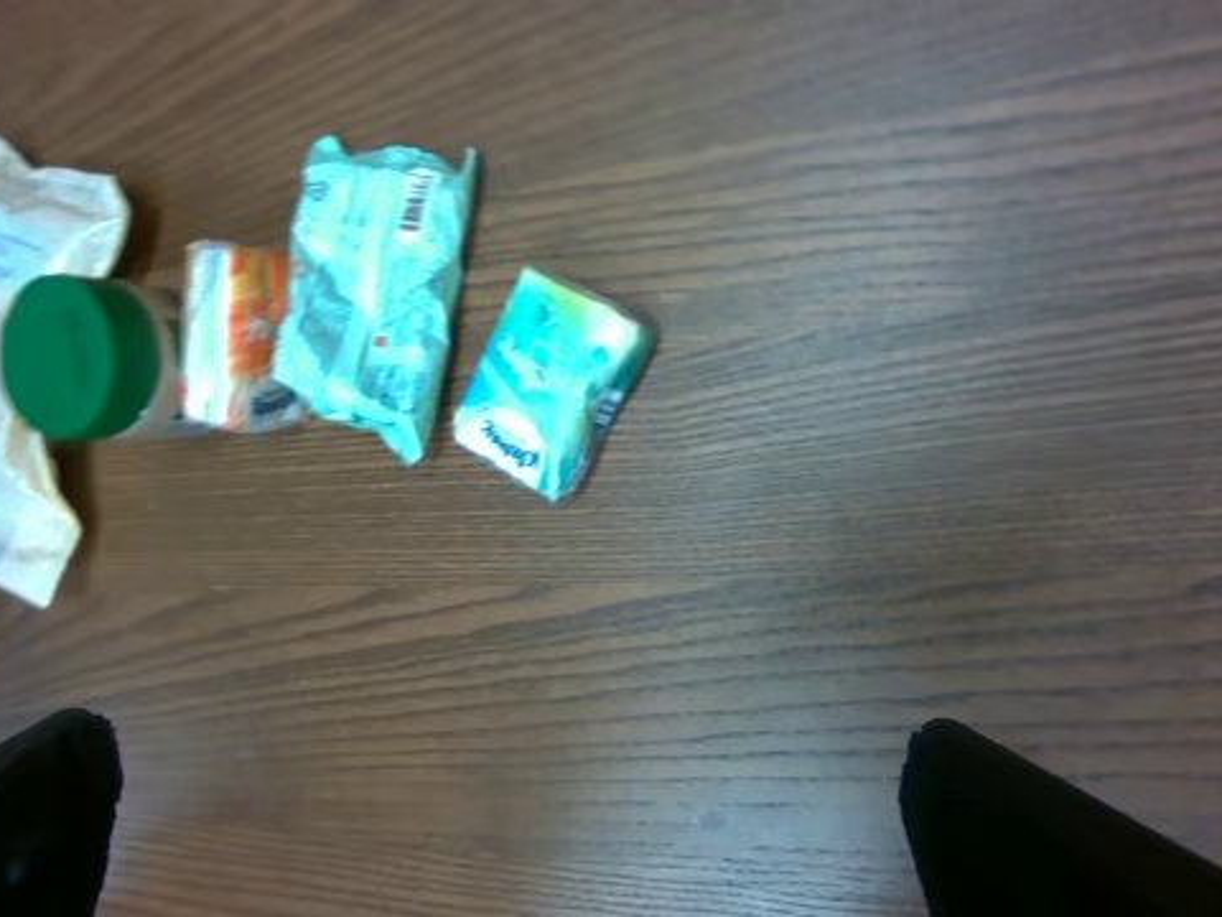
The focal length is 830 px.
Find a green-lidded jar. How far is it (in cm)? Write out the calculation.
Pixel: (90, 329)
Opposite edges: (1, 361), (176, 352)
Apparent size = sqrt((176 - 1)^2 + (361 - 352)^2) = 175 px
Real size ≈ 7.1 cm
Depth = focal length * real size / apparent size = 830 * 7.1 / 175 = 33.7 cm
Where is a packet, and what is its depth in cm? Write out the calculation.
Pixel: (378, 227)
Opposite edges: (354, 427), (390, 149)
Apparent size = sqrt((390 - 354)^2 + (427 - 149)^2) = 280 px
Real size ≈ 11.9 cm
Depth = focal length * real size / apparent size = 830 * 11.9 / 280 = 35.3 cm
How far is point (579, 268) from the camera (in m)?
0.330
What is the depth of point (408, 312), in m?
0.337
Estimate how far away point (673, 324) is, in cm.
31.7
